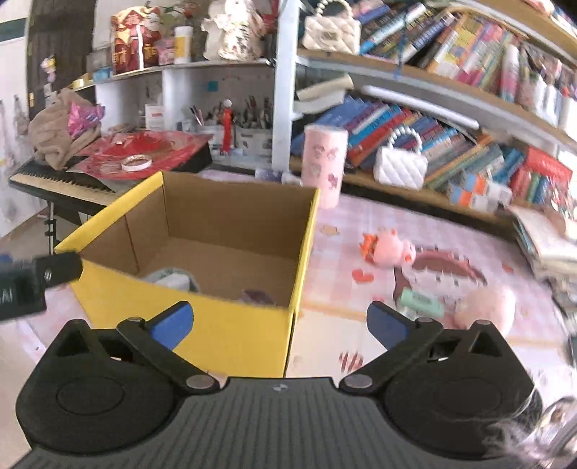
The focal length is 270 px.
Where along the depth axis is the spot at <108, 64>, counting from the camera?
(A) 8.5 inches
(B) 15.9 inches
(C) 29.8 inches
C
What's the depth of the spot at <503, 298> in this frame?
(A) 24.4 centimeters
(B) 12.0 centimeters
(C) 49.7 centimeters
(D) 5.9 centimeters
A
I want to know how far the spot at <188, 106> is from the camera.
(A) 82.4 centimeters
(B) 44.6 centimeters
A
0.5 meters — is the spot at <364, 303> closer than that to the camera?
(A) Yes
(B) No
A
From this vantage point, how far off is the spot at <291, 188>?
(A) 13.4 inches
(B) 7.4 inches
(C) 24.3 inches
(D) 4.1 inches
A
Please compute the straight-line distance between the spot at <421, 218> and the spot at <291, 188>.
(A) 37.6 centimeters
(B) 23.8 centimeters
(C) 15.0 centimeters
A
